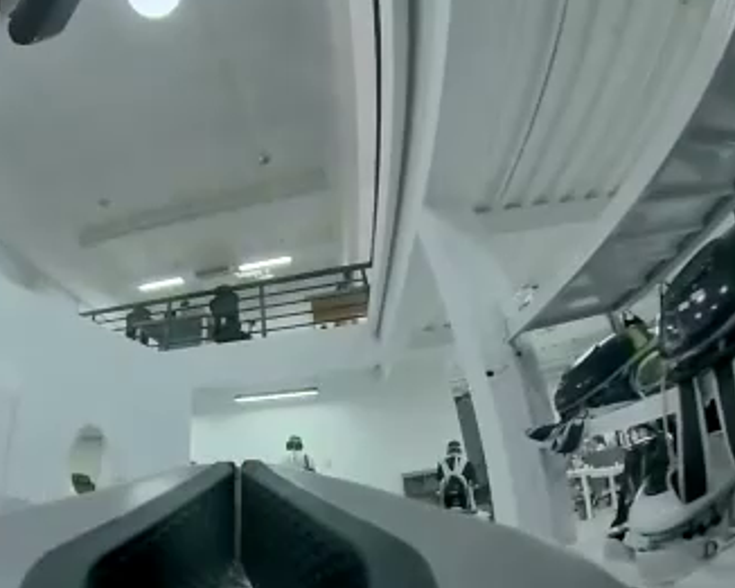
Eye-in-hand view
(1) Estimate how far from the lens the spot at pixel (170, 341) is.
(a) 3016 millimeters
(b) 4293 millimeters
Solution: (b) 4293 millimeters
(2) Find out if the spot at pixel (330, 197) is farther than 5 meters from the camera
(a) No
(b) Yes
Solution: (b) Yes
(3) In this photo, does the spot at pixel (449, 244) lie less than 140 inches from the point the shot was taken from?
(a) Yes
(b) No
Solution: (a) Yes
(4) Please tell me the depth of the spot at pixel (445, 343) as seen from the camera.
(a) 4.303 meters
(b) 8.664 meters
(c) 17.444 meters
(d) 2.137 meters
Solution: (a) 4.303 meters
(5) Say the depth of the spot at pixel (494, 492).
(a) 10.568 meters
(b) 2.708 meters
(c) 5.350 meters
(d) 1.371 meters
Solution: (d) 1.371 meters
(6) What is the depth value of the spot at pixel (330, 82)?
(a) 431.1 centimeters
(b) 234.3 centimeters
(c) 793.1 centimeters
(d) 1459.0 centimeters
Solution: (a) 431.1 centimeters
